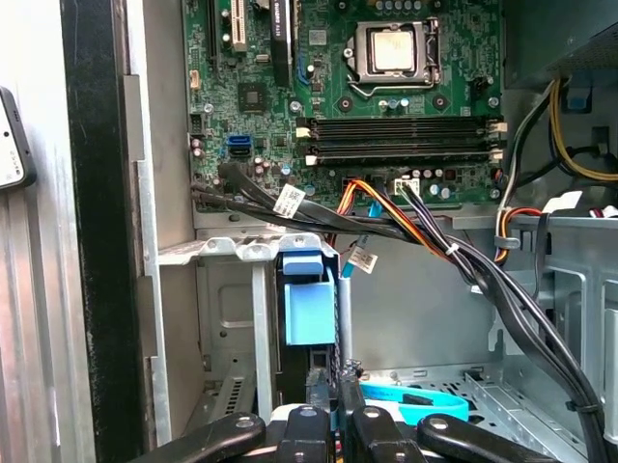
The camera is separated from the motherboard @ (386, 96) by 296 millimetres.
By my estimate, the spot at (198, 396) is 279 millimetres from the camera.
The distance between the camera and the spot at (77, 340) comes out to 311 millimetres.
A string stretched from the motherboard @ (386, 96) to the spot at (209, 304) would measure 218 millimetres.
A string stretched from the spot at (54, 239) to the spot at (45, 361) would measure 102 millimetres.
The spot at (424, 102) sits 298 millimetres from the camera.
The spot at (424, 102) and the spot at (198, 396) are 282 millimetres apart.
